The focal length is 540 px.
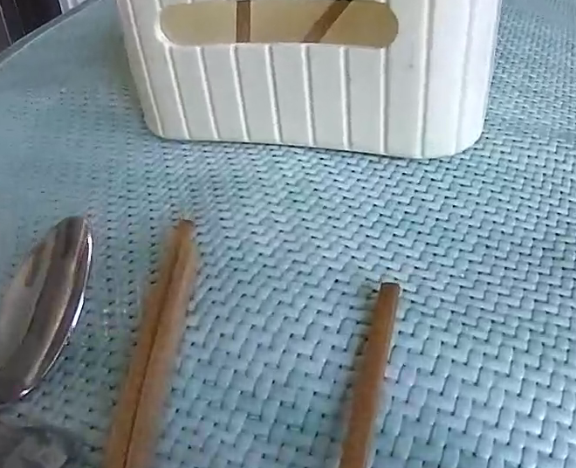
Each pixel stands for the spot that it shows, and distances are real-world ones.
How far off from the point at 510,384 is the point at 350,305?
0.171 ft

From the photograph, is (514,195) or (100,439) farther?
(514,195)

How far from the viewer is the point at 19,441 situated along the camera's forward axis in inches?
5.32

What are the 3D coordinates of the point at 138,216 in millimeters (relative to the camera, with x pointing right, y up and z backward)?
(-60, 9, -211)

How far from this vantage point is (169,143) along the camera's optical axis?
253mm

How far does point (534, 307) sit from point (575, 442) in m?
0.046

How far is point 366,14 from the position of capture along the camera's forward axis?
182mm

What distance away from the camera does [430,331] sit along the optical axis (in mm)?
147

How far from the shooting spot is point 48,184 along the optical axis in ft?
0.809

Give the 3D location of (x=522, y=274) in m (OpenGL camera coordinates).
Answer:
(0.075, -0.011, -0.162)

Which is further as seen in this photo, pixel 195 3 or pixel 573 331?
pixel 195 3

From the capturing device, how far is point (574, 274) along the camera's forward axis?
0.159 m

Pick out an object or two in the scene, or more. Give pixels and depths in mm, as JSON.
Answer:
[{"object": "holder", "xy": [307, 5], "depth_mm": 185}]

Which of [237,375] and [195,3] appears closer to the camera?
[237,375]

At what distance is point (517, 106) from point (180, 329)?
19.3 cm

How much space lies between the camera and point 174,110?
237 mm

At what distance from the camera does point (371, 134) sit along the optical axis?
0.693 ft

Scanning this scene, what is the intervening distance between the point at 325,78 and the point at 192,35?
58mm
